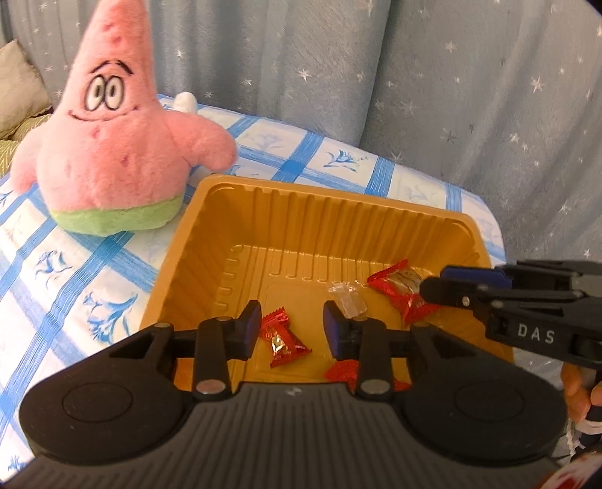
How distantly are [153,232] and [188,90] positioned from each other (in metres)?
0.389

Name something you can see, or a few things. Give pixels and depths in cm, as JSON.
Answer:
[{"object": "blue-checked tablecloth", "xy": [75, 263], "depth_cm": 23.6}, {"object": "grey star-print curtain", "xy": [414, 94], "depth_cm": 39.2}]

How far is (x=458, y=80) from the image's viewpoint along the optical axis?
0.334m

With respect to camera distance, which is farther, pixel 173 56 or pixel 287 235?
pixel 173 56

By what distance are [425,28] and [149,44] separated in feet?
1.234

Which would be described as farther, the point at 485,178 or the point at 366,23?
the point at 485,178

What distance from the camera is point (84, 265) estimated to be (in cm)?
23.7

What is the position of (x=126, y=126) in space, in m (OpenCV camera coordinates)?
(-0.135, -0.090, 0.186)

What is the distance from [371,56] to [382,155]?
0.228 m

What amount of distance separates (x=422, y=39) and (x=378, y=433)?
0.473m

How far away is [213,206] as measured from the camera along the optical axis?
23.8 cm

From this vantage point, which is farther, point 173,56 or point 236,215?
point 173,56

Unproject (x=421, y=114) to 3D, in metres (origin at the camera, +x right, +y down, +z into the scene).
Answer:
(0.220, -0.211, 0.412)

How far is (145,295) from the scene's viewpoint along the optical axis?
0.230 metres

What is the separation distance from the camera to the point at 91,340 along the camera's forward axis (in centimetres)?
19.4

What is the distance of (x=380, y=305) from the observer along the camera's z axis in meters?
0.251

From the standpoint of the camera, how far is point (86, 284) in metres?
0.225

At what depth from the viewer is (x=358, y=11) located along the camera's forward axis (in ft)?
0.837
